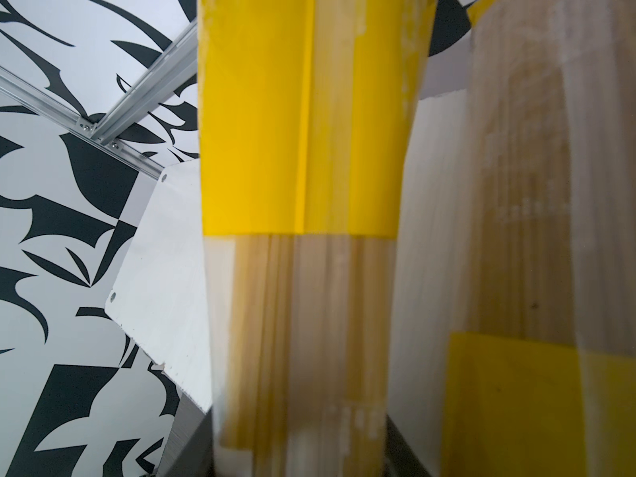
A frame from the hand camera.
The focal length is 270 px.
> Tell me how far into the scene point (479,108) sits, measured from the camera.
Approximately 11.2 cm.
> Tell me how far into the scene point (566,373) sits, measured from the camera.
Approximately 6.9 cm.
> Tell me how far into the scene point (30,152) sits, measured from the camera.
Approximately 49.9 cm.
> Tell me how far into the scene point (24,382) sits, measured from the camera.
Approximately 49.9 cm.
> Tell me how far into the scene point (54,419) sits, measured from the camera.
Approximately 53.9 cm.
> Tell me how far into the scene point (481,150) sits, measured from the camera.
Approximately 10.5 cm.
